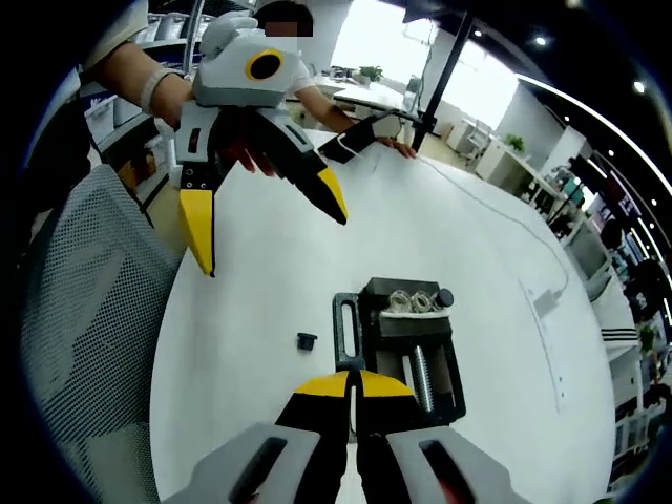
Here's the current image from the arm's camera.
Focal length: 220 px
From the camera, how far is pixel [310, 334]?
19.2 centimetres.
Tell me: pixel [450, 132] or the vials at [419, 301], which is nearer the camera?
The vials at [419, 301].
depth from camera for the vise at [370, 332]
19.9 centimetres.
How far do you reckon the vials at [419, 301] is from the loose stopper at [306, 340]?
11.1 centimetres.
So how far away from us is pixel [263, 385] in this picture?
16.3 centimetres.
